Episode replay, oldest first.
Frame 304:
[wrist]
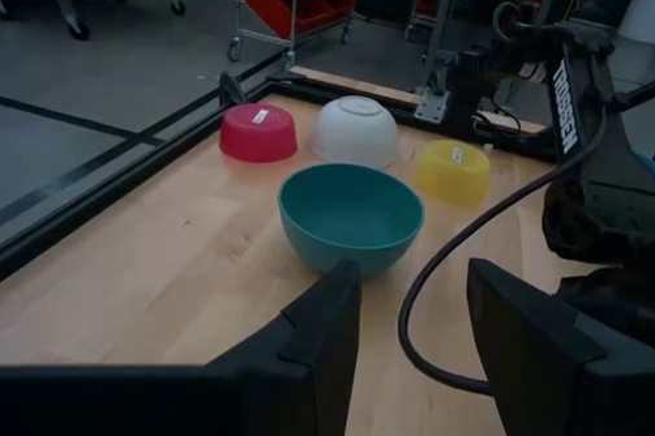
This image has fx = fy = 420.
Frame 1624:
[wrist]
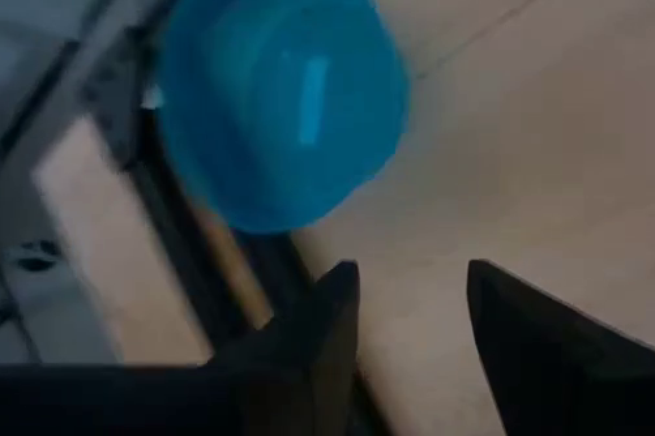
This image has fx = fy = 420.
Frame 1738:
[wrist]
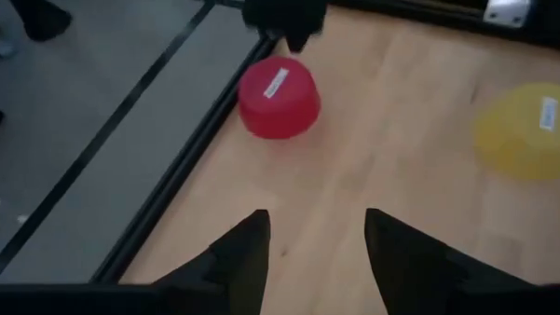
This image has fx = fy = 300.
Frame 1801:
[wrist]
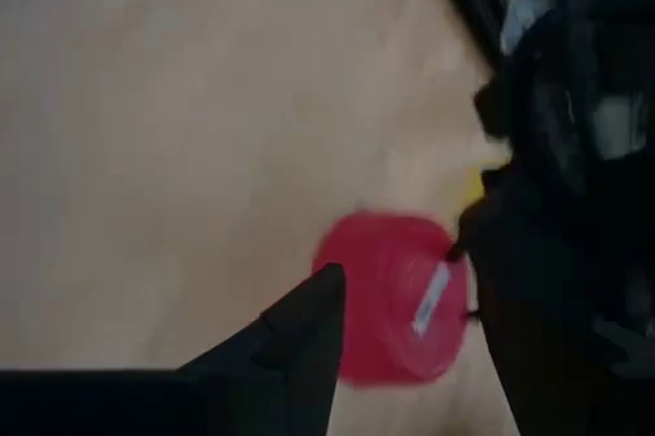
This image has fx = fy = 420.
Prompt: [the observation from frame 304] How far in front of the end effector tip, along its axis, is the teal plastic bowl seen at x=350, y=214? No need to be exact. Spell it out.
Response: thirty-seven centimetres

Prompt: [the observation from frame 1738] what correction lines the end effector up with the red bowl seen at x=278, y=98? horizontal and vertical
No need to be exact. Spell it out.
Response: left three centimetres; up one centimetre

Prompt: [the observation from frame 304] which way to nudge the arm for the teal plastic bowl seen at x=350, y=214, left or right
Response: left

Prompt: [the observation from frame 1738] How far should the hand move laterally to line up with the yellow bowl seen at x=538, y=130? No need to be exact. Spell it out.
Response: right twenty-six centimetres

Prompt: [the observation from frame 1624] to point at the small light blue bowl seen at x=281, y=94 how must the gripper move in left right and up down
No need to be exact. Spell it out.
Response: left six centimetres; up three centimetres

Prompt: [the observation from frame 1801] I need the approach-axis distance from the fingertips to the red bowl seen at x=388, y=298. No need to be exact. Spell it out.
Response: eleven centimetres

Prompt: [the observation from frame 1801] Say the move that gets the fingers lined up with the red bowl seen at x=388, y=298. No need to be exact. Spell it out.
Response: left zero centimetres; down seven centimetres

